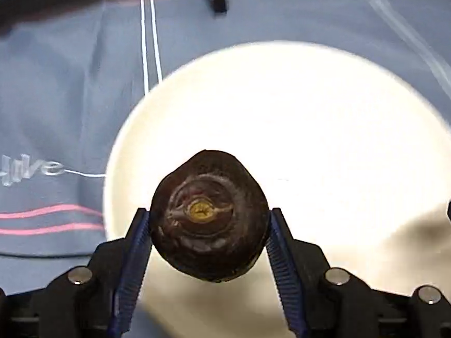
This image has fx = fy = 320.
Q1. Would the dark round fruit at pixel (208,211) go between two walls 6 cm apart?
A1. yep

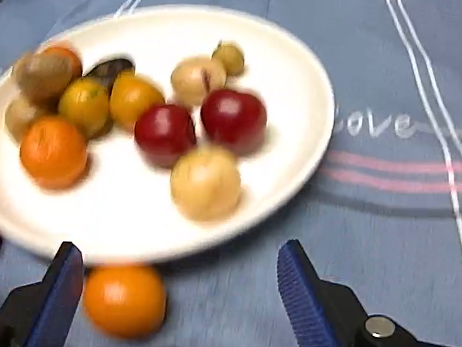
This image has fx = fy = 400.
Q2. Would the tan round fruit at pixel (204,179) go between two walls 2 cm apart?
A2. nope

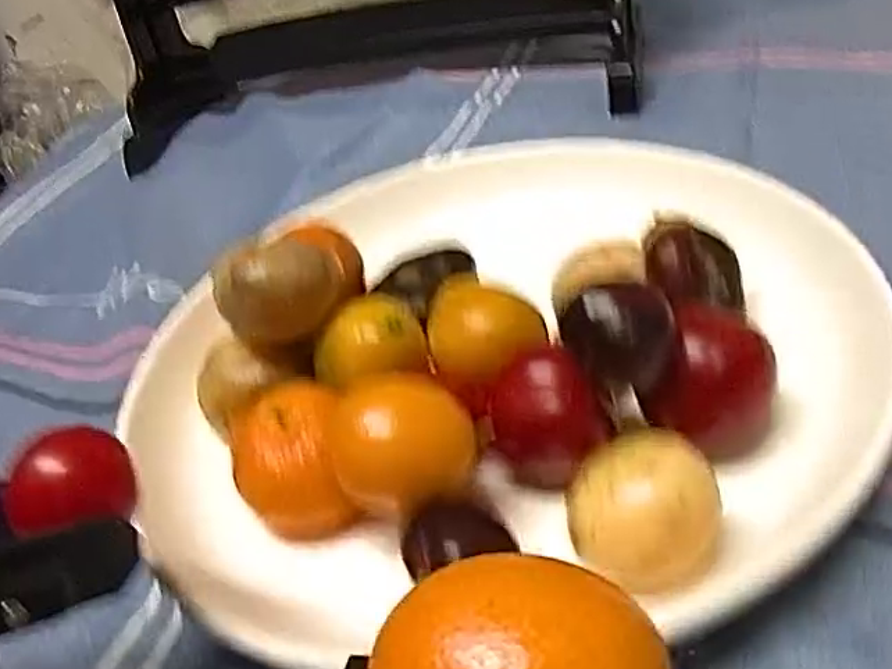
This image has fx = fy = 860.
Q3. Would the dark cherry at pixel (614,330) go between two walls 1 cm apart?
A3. nope

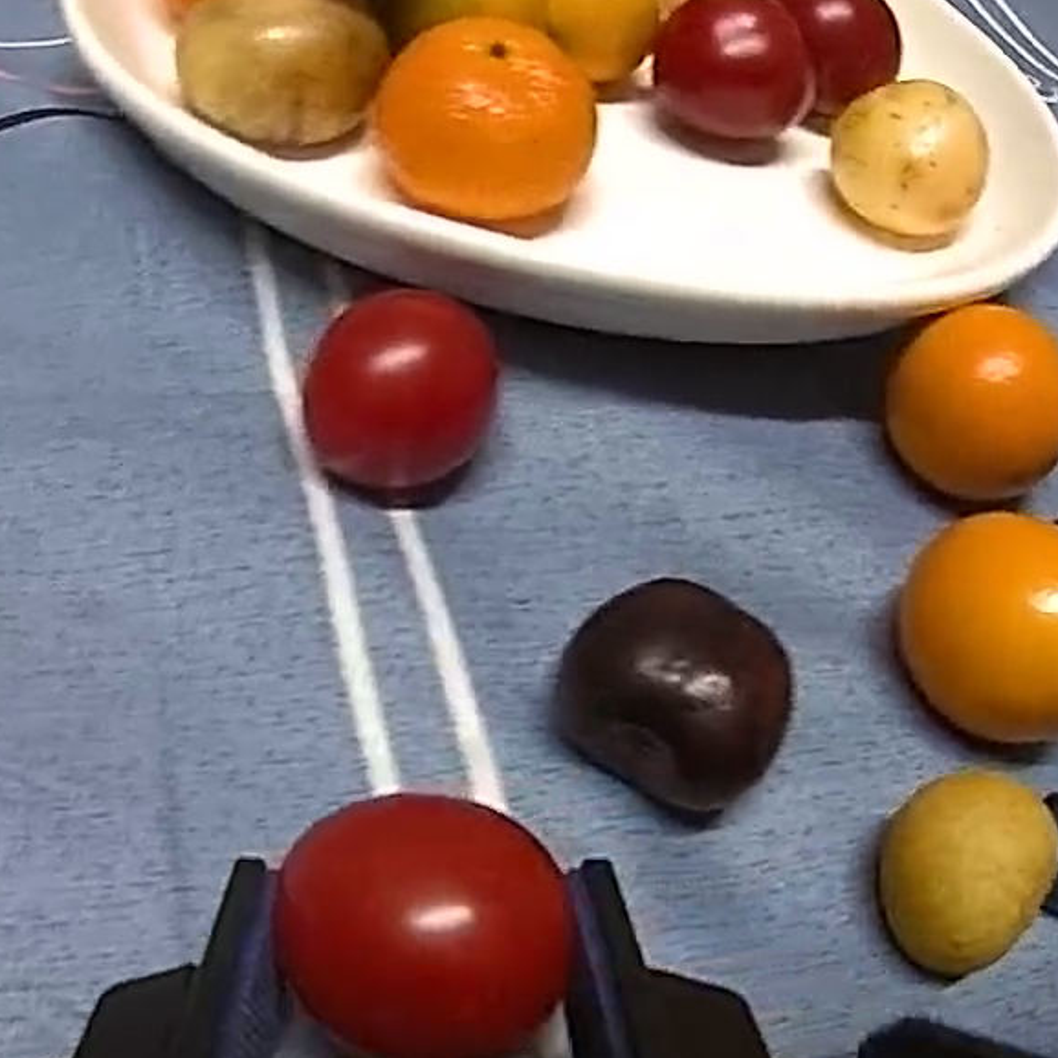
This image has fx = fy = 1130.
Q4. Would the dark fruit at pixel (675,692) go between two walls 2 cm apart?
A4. nope

